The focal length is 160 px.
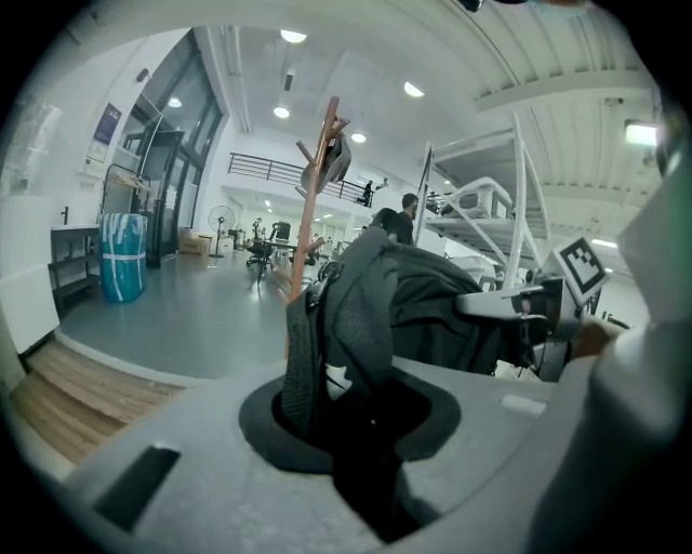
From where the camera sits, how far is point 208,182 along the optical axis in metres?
3.541

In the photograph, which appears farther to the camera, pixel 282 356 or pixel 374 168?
pixel 374 168

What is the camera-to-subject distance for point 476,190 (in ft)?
2.040

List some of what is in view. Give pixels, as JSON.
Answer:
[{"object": "backpack strap", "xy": [324, 357]}]

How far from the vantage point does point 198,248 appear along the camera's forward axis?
327.7 centimetres

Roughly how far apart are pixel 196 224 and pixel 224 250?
1218mm

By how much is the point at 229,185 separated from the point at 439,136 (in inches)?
281.43

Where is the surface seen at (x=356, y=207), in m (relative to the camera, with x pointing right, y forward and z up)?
(0.419, 6.268, 2.666)

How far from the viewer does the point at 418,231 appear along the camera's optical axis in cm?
95.1

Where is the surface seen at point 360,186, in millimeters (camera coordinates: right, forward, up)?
(597, 6128, 3517)

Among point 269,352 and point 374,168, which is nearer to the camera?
point 269,352

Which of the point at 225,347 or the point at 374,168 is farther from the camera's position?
the point at 374,168

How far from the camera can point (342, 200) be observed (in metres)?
6.092

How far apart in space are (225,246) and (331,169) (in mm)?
5700

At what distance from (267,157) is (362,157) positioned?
3.702 meters

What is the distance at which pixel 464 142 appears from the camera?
2.158ft

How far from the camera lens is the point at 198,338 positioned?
100.4 cm

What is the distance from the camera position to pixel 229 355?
982mm
